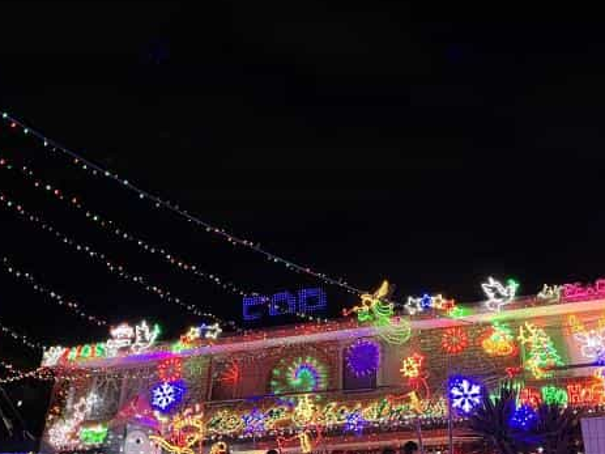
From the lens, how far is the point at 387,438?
596 inches

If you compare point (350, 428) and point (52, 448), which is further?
point (52, 448)

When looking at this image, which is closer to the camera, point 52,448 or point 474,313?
point 474,313

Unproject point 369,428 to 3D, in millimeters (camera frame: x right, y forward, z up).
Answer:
(1360, 14975, -4105)

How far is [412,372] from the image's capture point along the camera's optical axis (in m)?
15.8

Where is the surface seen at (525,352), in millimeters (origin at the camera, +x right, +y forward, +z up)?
(4593, 15071, -2579)

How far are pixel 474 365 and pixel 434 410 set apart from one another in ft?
4.38

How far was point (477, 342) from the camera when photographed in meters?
15.5

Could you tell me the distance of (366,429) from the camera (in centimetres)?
1498

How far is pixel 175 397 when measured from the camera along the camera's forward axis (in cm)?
1812

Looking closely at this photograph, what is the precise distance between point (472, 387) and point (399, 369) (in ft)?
6.50

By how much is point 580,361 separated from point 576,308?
1063 mm

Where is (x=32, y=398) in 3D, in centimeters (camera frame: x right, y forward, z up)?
(-939, 2551, -594)

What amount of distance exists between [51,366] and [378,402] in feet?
29.9

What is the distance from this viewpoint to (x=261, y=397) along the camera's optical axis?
16753 mm

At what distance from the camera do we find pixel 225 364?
59.7 ft

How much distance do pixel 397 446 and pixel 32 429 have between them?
1533cm

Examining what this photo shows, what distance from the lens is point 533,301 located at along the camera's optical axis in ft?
48.5

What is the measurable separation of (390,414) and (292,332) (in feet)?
10.6

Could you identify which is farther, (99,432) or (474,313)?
(99,432)

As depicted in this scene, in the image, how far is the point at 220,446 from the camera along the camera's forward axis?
1029cm
